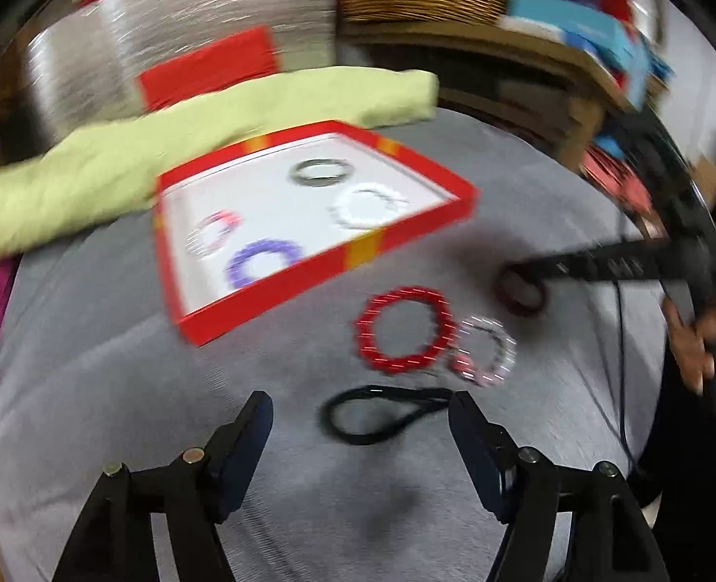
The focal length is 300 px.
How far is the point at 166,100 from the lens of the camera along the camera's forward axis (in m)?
0.574

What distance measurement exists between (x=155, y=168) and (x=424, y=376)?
14.87 inches

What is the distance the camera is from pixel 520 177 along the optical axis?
14.04 inches

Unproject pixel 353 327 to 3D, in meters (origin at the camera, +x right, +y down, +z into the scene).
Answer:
(-0.003, 0.022, 0.184)

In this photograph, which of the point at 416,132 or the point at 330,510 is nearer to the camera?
the point at 330,510

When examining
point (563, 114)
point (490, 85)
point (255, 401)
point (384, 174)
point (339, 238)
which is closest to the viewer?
point (255, 401)

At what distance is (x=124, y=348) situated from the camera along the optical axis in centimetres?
17.1

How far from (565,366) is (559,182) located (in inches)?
13.92

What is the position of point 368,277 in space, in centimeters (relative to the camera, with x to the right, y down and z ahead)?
(0.8, -1.0, 21.1)

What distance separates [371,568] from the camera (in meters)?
0.093

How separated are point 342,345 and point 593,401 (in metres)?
0.175

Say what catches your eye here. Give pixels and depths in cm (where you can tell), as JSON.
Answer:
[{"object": "black band", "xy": [383, 414]}, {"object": "red bracelet", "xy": [404, 329]}, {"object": "box", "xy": [358, 249], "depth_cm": 20.6}]

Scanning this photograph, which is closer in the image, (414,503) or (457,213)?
(414,503)

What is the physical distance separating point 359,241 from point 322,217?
7.2 cm

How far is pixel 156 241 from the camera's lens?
0.845 ft

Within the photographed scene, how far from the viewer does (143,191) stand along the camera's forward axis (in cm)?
28.9

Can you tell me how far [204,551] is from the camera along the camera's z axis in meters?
0.035

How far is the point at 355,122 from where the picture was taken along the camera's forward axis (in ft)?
1.362
